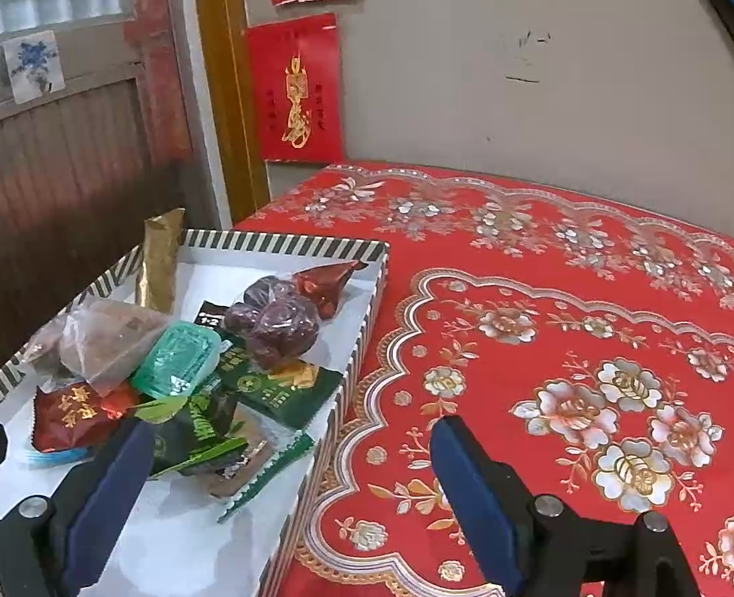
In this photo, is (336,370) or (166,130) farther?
(166,130)

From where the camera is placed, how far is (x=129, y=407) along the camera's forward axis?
0.611 feet

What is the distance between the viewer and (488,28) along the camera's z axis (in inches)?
19.62

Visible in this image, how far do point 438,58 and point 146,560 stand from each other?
0.670 m

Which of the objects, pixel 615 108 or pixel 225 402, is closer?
pixel 225 402

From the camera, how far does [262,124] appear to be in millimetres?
695

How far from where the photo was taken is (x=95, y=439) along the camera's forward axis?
17.1 cm

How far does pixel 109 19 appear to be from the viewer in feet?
1.311

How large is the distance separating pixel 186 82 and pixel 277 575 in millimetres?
687

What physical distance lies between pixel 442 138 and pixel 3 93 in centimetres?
61.7

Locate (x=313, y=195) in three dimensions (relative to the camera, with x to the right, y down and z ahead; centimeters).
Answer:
(-6.7, -13.5, 53.0)

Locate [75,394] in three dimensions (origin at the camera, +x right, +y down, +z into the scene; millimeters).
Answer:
(-151, 51, 175)

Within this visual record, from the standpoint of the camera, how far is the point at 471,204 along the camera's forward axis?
1.670 feet

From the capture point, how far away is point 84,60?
0.384 m

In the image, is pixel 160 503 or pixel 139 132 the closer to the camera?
pixel 160 503

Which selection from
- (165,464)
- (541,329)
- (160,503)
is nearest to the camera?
(165,464)

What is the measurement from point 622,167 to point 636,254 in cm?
20.0

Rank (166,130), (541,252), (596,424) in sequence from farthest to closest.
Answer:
(166,130) > (541,252) > (596,424)

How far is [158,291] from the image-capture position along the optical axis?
0.286 meters

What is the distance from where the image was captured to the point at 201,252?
1.204 feet

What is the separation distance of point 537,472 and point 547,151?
51.7 centimetres

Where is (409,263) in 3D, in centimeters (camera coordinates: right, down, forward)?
(4.0, -3.2, 38.3)

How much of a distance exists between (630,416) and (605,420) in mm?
23
